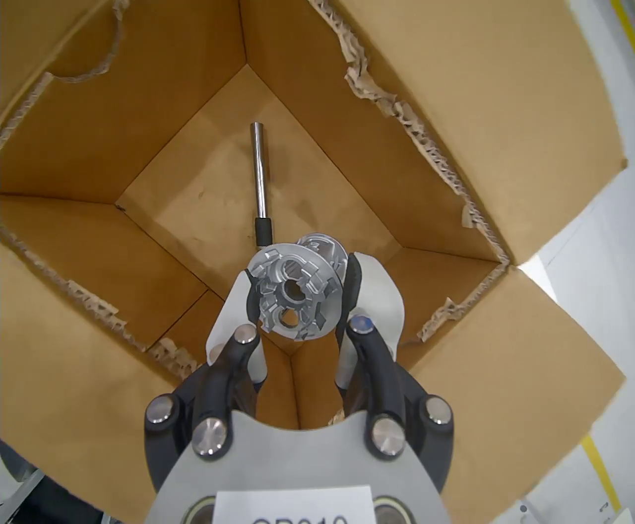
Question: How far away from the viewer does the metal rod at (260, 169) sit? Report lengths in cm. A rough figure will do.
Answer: approximately 27 cm

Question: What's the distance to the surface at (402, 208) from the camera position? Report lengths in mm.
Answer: approximately 243 mm

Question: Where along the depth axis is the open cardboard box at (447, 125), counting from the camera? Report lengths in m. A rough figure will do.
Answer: approximately 0.15 m

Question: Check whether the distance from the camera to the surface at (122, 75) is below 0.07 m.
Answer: no

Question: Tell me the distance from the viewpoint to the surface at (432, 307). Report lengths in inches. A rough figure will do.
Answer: approximately 8 in

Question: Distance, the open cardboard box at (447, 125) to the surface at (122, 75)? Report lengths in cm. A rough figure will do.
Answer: approximately 23 cm

